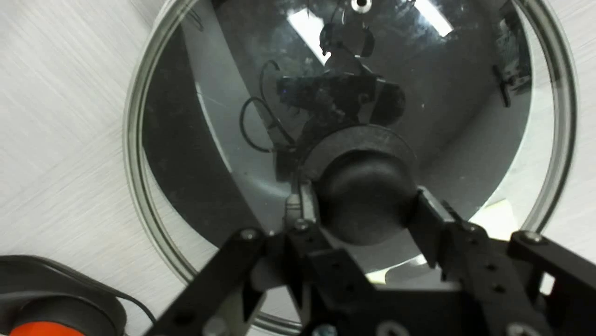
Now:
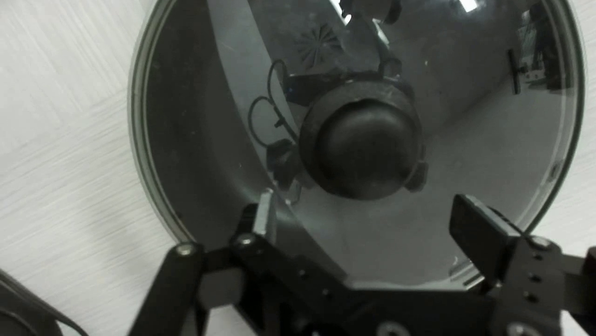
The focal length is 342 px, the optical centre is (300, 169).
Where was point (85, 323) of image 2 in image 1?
[138, 295]
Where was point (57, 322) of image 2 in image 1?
[117, 297]
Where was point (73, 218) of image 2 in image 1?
[111, 219]
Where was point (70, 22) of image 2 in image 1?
[69, 55]
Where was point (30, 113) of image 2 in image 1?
[53, 139]
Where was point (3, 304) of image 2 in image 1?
[71, 291]
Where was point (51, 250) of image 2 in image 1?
[99, 245]
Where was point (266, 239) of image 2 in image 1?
on the gripper
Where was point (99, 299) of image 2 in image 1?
[146, 277]
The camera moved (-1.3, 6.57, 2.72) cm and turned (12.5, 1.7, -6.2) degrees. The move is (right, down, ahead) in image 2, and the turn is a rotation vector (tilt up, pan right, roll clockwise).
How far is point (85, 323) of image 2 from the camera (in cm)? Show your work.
Same point in image 1: (138, 295)
Lens distortion: small
Without the rotation = (138, 295) rotated by (-12.5, -1.7, 6.2) degrees = (88, 369)
Disparity in y = 369 − 323 = 46 px
Pixels from centre = 369 − 169 = 200 px
Depth = (focal length × move down − pixels from centre × move ahead) / disparity = (342 × 6.57 − 200 × 2.72) / 46 = (2246.94 − 544) / 46 = 1702.94 / 46 = 37.0 cm
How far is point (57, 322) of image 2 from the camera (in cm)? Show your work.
Same point in image 1: (117, 297)
Lens distortion: small
Without the rotation = (117, 297) rotated by (-12.5, -1.7, 6.2) degrees = (64, 369)
Disparity in y = 369 − 322 = 47 px
Pixels from centre = 369 − 169 = 200 px
Depth = (focal length × move down − pixels from centre × move ahead) / disparity = (342 × 6.57 − 200 × 2.72) / 47 = (2246.94 − 544) / 47 = 1702.94 / 47 = 36.2 cm
